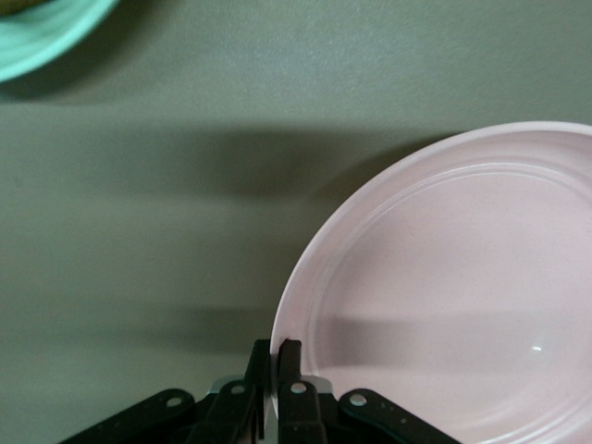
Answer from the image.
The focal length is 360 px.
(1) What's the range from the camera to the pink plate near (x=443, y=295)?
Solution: 16.7 centimetres.
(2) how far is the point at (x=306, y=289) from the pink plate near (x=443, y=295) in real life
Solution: 6.5 centimetres.
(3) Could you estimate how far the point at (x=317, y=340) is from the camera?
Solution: 16.8 centimetres.
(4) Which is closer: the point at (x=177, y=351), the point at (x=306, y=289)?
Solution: The point at (x=306, y=289).
